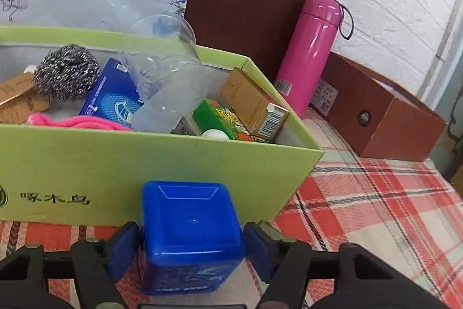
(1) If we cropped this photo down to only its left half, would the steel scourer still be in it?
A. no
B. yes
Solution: B
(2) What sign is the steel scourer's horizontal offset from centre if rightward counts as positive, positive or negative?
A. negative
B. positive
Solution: A
